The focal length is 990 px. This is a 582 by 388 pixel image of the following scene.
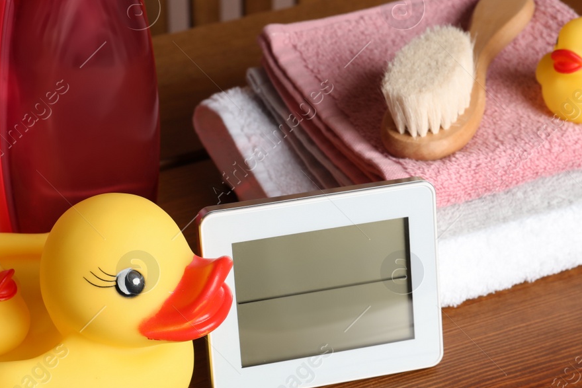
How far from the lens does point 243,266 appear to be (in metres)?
0.56

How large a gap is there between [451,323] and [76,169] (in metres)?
0.26

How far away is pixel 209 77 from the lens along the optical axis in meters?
0.87

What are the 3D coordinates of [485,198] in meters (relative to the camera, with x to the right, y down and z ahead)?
(0.13, 0.00, 0.65)

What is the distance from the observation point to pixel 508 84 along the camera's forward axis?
73 centimetres

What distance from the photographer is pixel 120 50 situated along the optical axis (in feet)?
1.94

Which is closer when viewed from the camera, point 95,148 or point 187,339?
point 187,339

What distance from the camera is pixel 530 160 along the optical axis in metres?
0.65

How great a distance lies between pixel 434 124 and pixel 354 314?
0.14m

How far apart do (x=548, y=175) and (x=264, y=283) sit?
224 mm

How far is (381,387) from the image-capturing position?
1.93 feet

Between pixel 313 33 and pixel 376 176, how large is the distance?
0.18 metres

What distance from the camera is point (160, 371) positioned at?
20.5 inches

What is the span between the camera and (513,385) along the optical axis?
0.59 metres

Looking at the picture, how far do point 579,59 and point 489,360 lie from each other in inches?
8.3

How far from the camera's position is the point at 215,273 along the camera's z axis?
1.60 feet

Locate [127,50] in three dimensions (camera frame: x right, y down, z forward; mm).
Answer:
(-99, -87, 593)

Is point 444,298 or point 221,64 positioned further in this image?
point 221,64

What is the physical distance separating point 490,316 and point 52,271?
0.96 feet

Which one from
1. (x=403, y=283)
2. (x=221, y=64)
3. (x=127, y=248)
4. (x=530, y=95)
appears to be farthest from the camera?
(x=221, y=64)

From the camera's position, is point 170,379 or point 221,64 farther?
point 221,64

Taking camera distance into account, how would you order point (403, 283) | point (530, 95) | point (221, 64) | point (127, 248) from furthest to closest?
point (221, 64) > point (530, 95) > point (403, 283) > point (127, 248)

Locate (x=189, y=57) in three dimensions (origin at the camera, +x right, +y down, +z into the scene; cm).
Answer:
(-9, -12, 89)
